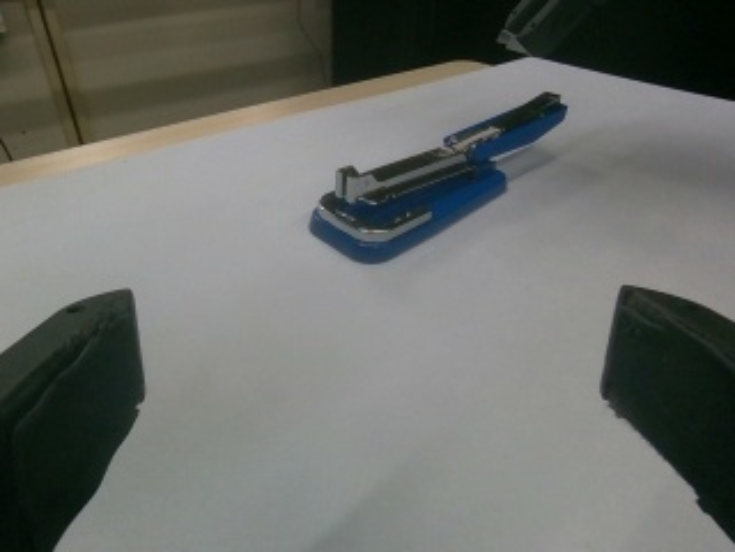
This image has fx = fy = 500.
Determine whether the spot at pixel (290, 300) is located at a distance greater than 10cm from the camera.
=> Yes.
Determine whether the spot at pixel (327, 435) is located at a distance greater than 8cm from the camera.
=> Yes.
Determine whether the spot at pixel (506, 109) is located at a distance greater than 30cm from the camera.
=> Yes.
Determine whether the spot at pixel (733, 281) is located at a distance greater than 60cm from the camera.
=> No.
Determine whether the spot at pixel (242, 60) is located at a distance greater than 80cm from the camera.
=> Yes.
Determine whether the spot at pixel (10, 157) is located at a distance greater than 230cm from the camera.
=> No.
